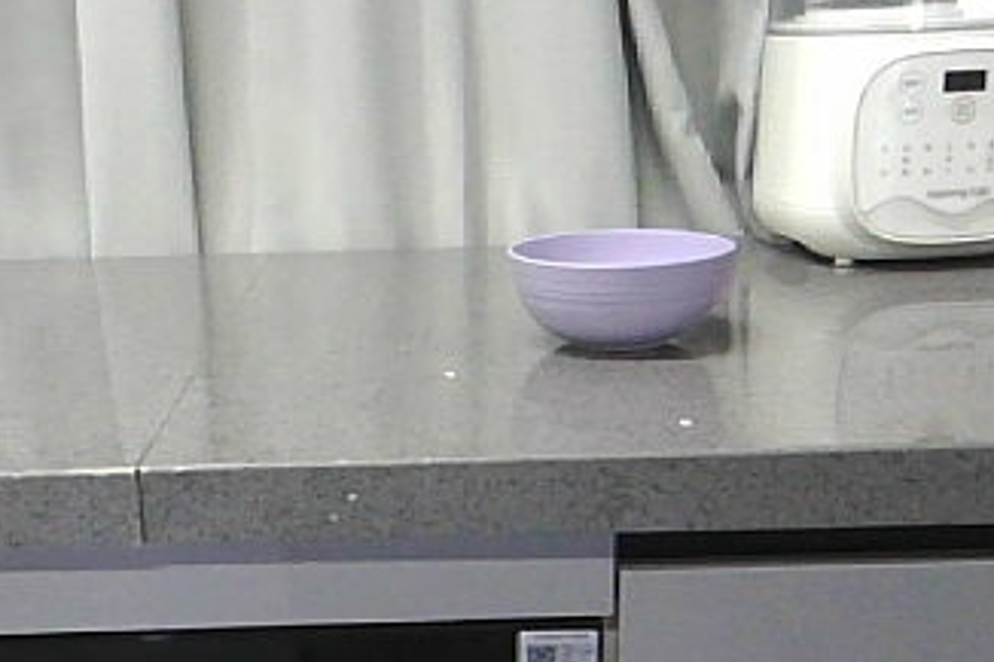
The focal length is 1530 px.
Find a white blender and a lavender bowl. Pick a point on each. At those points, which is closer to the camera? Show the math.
White blender: pixel (916, 50), depth ≈ 106.6 cm
Lavender bowl: pixel (605, 288), depth ≈ 86.2 cm
Depths: 86.2 < 106.6
Closer to the camera: lavender bowl
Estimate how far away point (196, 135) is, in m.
1.313
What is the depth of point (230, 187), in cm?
132.8
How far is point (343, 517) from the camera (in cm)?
72.5
